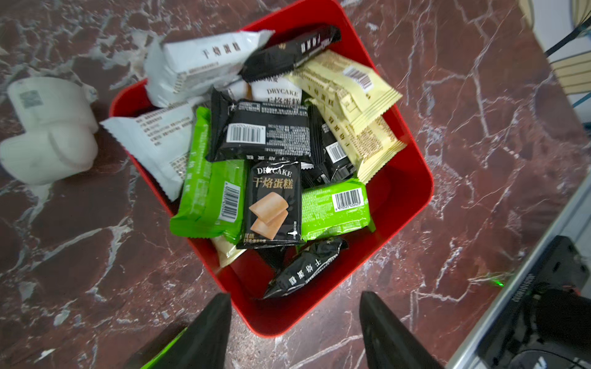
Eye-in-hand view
1. Is the storage box seen at (x=412, y=204) beyond where the jaws end up after a 3 inches advance along their pointing direction?
yep
2. how far sideways is the storage box seen at (x=412, y=204) from the tool tip
Use inches.
4.2 inches to the right
3. How far left/right, up/down and in/out from the fingertips is the cookies seen at (x=273, y=204) (inches)?
0.6 inches to the left, then 0.1 inches up, then 2.8 inches forward
